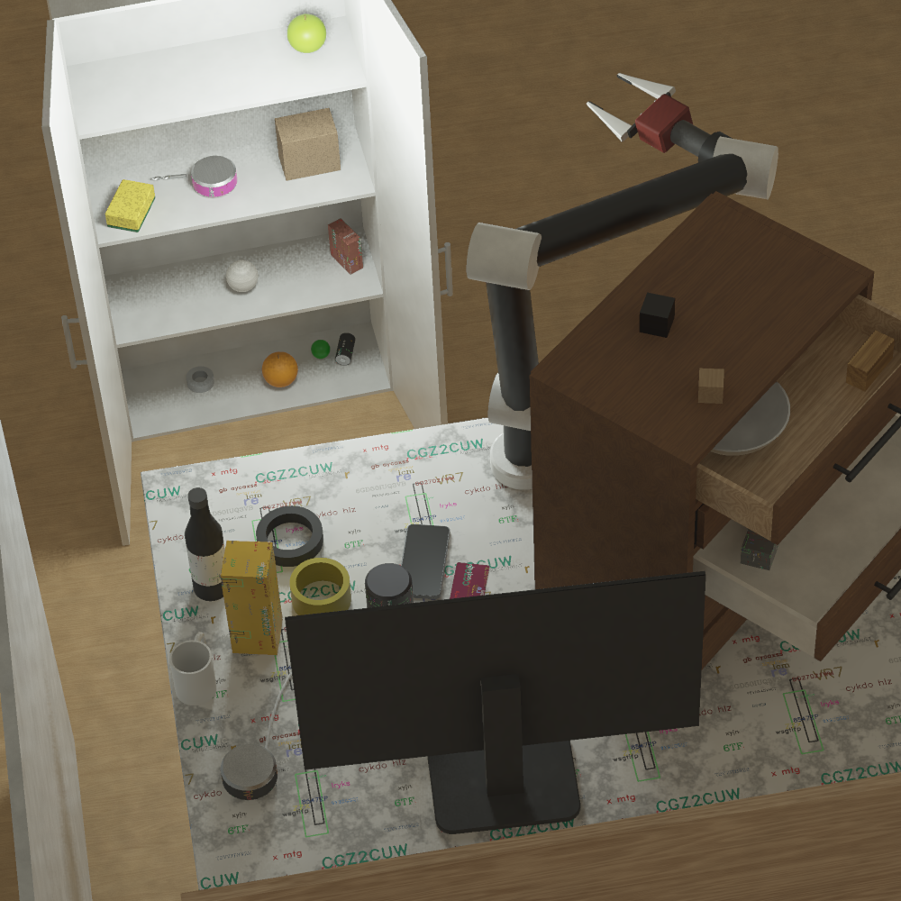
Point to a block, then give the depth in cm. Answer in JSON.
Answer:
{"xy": [869, 360], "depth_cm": 439.8}

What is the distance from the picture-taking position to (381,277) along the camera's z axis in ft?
18.937

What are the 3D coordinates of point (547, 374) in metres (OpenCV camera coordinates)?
(0.141, -0.111, 4.328)

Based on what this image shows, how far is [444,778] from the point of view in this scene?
14.785 ft

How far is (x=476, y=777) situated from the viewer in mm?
4506

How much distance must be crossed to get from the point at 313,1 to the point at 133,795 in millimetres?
1489

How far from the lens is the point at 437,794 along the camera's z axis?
4488mm

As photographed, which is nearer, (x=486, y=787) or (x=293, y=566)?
(x=486, y=787)

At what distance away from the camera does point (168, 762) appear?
5.445 meters

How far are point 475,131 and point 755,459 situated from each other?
2311 millimetres

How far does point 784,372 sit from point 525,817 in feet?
2.534

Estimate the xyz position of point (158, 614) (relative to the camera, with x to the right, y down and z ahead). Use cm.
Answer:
(-55.8, 31.2, 566.9)

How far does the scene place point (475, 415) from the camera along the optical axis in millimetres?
5966

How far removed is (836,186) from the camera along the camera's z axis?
6352 mm

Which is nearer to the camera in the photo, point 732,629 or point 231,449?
point 732,629

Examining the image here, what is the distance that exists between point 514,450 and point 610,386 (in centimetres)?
56.1

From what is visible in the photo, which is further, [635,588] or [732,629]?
[732,629]

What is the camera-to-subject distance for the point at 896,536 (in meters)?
4.396
